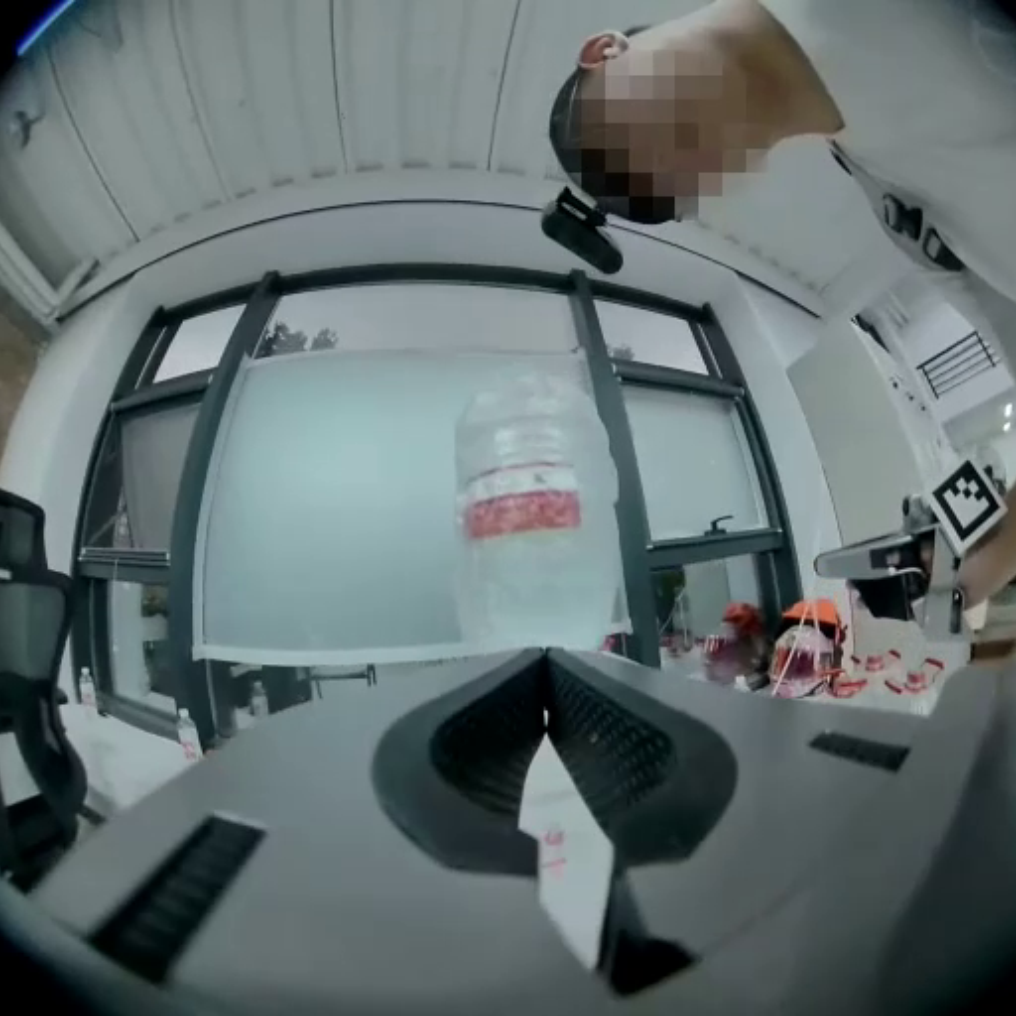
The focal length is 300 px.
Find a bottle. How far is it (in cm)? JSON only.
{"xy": [538, 538], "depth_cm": 40.1}
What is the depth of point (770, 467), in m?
1.29
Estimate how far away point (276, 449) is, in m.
0.93
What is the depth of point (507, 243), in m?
1.22
